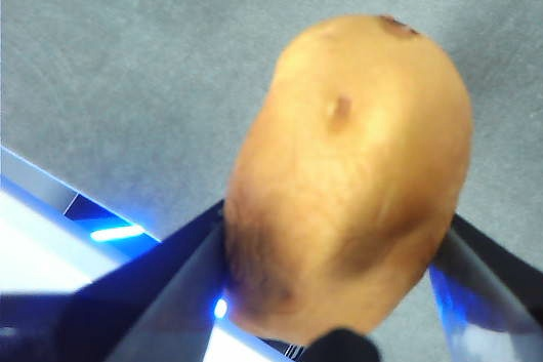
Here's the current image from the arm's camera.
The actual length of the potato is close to 7.4 centimeters.
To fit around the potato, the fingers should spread 4.9 centimeters.
